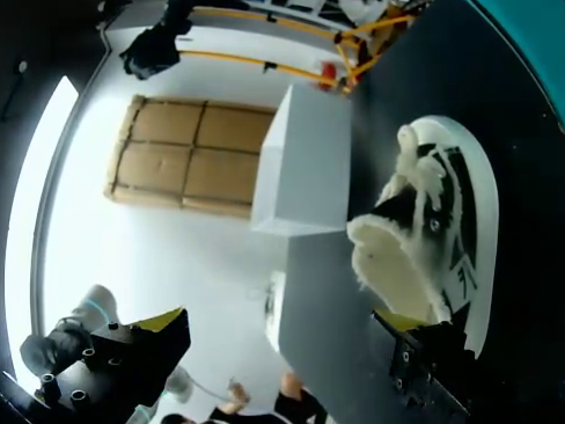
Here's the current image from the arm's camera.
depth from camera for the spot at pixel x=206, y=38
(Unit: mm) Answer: 1708 mm
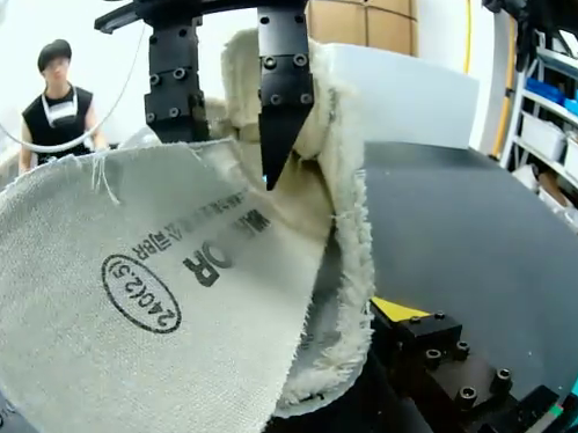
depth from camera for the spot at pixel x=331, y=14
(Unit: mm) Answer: 1018 mm
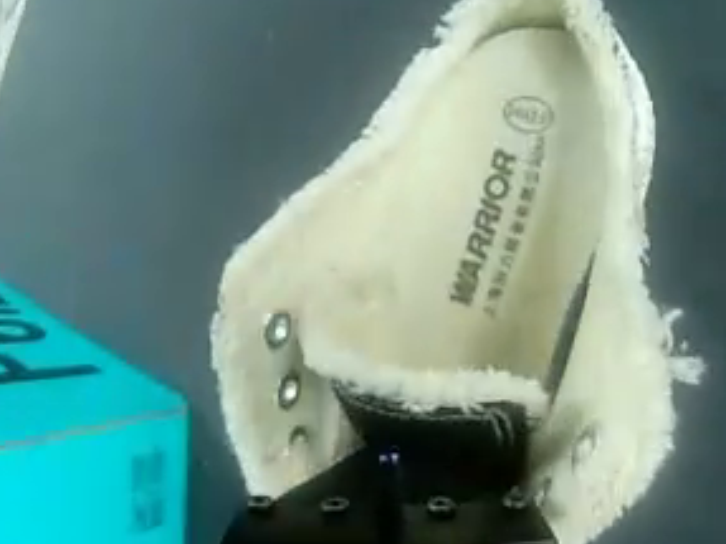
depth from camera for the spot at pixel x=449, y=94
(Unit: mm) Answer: 155 mm
